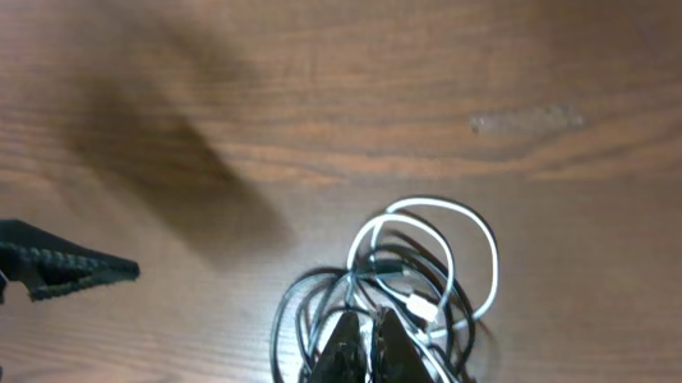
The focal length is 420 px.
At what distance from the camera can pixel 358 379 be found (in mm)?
65

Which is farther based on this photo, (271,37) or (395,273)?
(271,37)

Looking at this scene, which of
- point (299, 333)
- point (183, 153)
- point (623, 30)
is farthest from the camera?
point (183, 153)

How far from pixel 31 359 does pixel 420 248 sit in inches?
16.32

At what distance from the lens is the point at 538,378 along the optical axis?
31.0cm

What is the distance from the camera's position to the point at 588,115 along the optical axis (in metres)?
0.30

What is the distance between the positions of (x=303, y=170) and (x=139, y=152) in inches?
6.32

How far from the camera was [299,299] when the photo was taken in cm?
35.8

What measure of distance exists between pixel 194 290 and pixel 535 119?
0.33 metres

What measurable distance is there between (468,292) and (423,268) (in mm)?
40

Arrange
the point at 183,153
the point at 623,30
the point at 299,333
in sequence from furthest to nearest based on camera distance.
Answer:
1. the point at 183,153
2. the point at 299,333
3. the point at 623,30

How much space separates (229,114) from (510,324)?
0.29 m

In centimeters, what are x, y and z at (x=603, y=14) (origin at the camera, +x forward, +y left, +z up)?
(29.4, -19.1, 12.9)

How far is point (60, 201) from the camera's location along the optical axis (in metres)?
0.42

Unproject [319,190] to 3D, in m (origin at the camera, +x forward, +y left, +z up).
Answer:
(0.351, 0.017, 0.000)

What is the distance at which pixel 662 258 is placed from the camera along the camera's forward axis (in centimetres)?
28.8

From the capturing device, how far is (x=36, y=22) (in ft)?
1.37

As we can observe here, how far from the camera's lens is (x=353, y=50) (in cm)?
34.1

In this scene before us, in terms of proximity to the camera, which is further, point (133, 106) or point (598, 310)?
point (133, 106)

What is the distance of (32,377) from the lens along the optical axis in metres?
0.43

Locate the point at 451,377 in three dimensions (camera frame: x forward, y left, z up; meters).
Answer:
(0.317, -0.087, -0.146)

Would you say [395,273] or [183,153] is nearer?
[395,273]

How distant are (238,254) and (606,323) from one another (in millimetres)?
302
